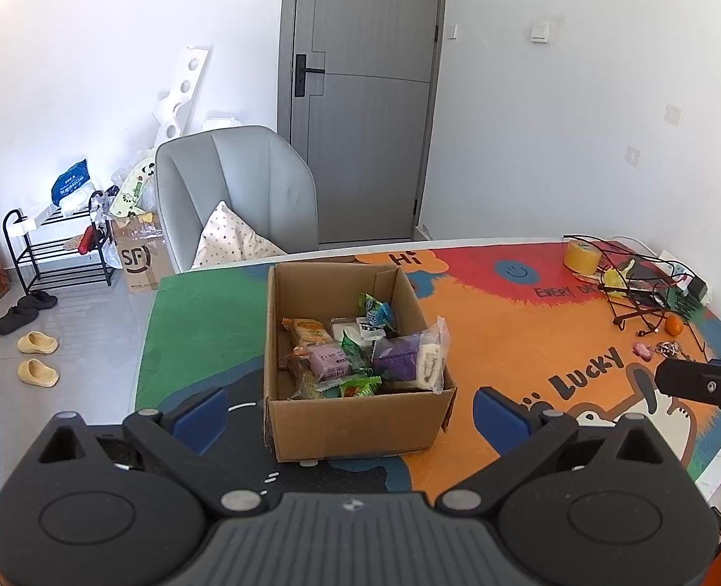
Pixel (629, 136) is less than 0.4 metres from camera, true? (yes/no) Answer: no
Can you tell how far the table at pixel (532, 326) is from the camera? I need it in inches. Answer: 21.0 inches
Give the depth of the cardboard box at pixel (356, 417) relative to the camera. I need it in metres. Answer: 0.285 metres
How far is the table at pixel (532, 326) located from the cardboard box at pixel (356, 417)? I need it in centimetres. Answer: 36.8 centimetres
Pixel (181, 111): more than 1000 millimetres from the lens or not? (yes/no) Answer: yes
